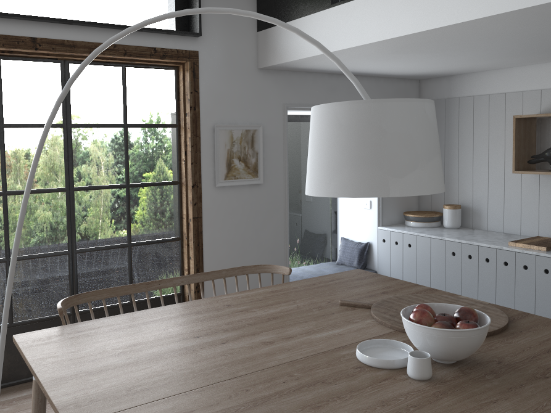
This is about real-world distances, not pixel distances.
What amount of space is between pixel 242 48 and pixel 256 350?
2704 mm

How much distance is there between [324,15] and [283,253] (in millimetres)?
1958

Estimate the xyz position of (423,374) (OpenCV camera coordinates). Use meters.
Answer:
(0.50, 0.56, 1.88)

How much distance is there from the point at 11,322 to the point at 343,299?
220 cm

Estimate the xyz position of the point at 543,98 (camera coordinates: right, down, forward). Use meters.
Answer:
(2.13, -0.86, 4.38)

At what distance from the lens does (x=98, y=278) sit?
12.6 ft

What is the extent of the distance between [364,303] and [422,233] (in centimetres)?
225

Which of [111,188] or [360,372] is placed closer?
[360,372]

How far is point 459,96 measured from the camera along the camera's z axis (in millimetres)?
5021

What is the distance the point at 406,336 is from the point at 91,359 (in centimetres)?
126

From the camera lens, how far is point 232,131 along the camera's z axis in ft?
13.7

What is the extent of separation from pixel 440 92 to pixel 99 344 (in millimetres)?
4076

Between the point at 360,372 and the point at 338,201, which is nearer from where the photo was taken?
the point at 360,372

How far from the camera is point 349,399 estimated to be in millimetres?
1758

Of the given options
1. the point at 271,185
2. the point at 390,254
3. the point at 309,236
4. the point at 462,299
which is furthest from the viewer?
the point at 309,236

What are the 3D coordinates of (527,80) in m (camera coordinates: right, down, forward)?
(2.05, -1.03, 4.49)

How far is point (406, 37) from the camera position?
3.11m

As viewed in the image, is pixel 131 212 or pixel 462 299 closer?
pixel 462 299

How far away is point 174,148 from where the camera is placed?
13.4 ft

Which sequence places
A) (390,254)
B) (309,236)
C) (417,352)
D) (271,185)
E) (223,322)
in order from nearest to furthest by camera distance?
(417,352) < (223,322) < (271,185) < (390,254) < (309,236)

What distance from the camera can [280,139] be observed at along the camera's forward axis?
14.7 feet

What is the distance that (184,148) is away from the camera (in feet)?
13.3

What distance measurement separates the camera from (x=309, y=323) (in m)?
2.48
